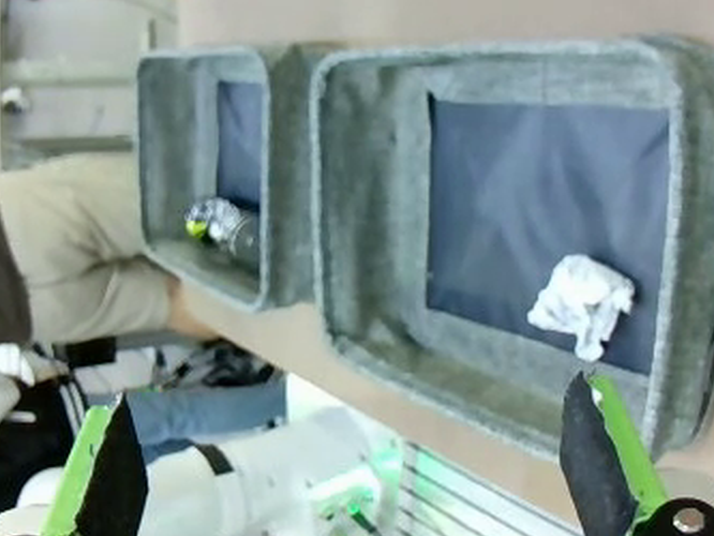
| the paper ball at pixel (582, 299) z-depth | 44 centimeters |
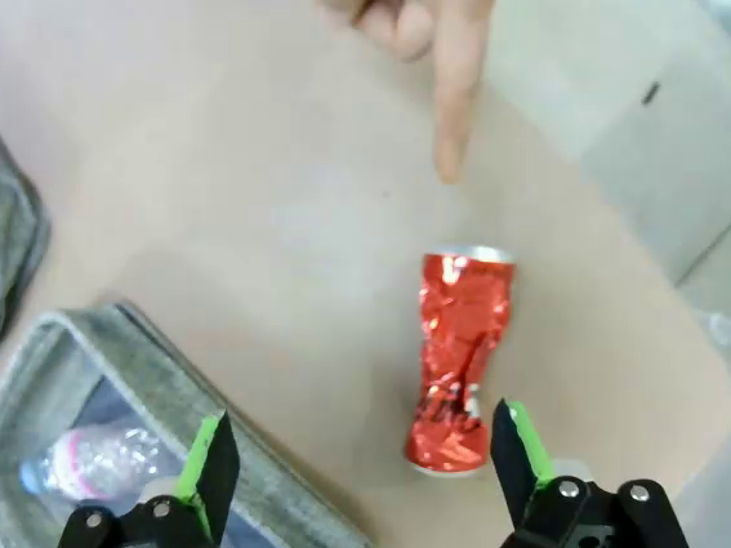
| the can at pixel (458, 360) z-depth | 25 centimeters |
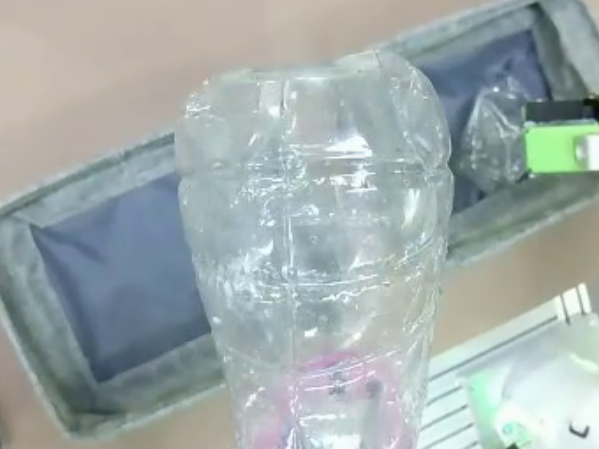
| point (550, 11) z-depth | 63 centimeters |
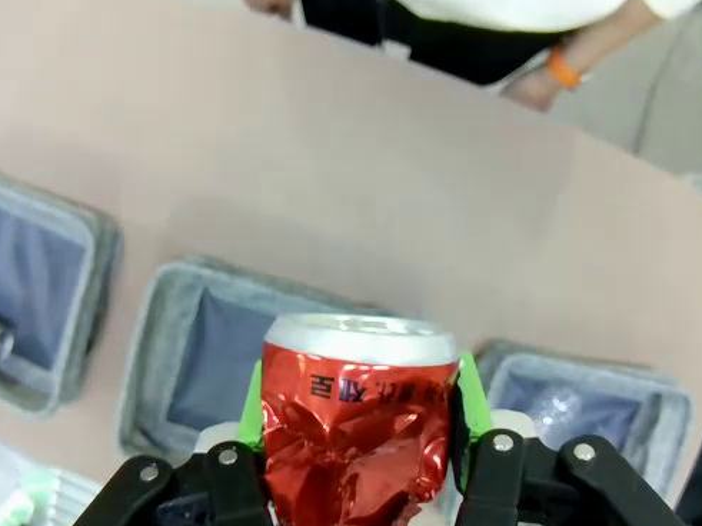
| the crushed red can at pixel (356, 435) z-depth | 11 centimeters |
